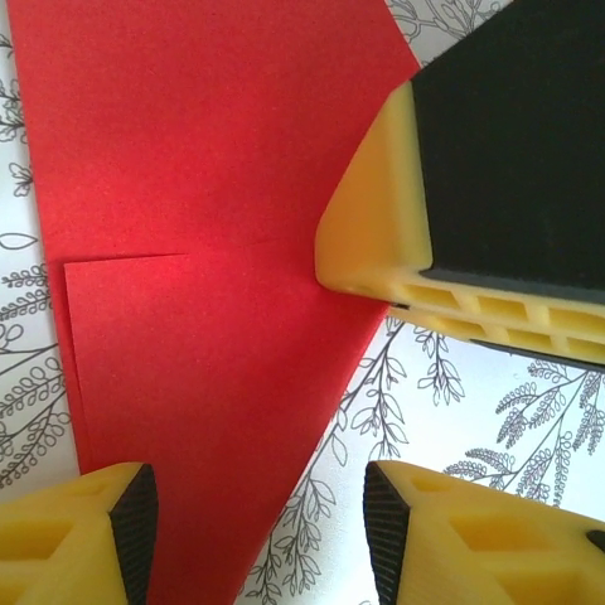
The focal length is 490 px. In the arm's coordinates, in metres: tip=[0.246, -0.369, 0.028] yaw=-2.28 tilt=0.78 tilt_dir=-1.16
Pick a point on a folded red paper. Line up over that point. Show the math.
Folded red paper: at (208, 189)
Going straight down, the gripper lands at: (238, 476)
Offset right in the image ≈ -0.008 m
Offset up in the image ≈ 0.064 m
Image right, in the arm's axes = (cos(yaw), sin(yaw)) = (cos(-2.28), sin(-2.28)) = (-0.651, -0.759)
Image up, in the arm's axes = (-sin(yaw), cos(yaw)) = (0.759, -0.651)
Move = offset right * image right + offset up * image up = -0.008 * (-0.651, -0.759) + 0.064 * (0.759, -0.651) = (0.054, -0.036) m
Goal = tip + move = (0.246, -0.369) + (0.054, -0.036) = (0.300, -0.405) m
Length of the move = sqrt(0.054^2 + (-0.036)^2) = 0.065 m
Lined up to begin with (within 0.02 m)? 0.065 >= 0.02, so no
